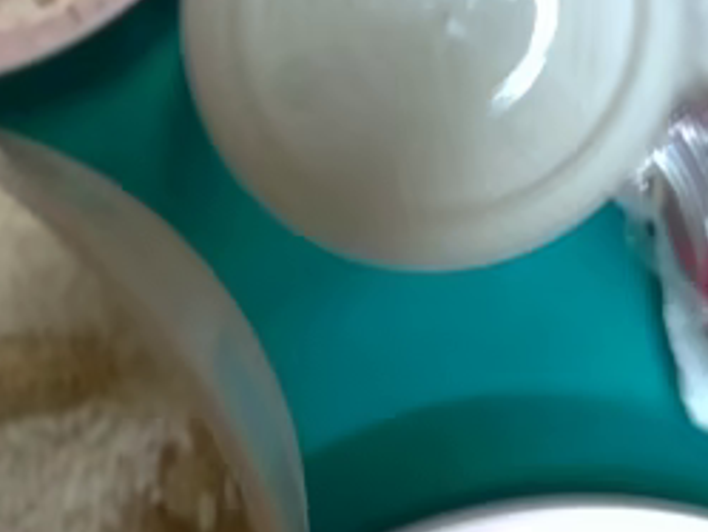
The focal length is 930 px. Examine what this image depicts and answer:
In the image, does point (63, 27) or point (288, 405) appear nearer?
point (63, 27)

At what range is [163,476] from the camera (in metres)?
0.135

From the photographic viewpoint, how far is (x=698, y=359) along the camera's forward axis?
187 mm

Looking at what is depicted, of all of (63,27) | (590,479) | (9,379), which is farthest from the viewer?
(590,479)

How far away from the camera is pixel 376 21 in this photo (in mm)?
104

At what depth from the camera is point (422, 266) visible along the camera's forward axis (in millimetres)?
112

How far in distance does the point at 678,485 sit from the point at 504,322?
53 mm

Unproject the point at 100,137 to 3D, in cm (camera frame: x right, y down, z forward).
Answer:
(-5.2, -2.6, 18.8)

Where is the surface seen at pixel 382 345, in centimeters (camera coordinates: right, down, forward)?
(0.6, 1.7, 19.5)

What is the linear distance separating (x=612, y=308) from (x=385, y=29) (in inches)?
4.29

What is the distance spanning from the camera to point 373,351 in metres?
0.195

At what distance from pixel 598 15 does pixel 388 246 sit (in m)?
0.035

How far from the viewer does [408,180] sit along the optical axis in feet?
0.358

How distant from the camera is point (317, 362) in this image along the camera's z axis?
195 millimetres

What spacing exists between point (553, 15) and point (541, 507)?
0.353 feet

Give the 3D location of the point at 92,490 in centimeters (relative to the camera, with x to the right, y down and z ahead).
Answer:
(-4.0, 3.4, 13.7)

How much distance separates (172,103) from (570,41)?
102 mm

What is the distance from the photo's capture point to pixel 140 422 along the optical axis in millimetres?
135

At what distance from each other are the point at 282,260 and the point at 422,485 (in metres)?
0.058

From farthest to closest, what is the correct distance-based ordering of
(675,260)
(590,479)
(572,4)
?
(590,479) > (675,260) > (572,4)

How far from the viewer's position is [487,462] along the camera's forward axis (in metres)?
0.200

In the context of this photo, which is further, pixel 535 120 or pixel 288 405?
pixel 288 405

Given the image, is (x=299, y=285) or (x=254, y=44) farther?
(x=299, y=285)
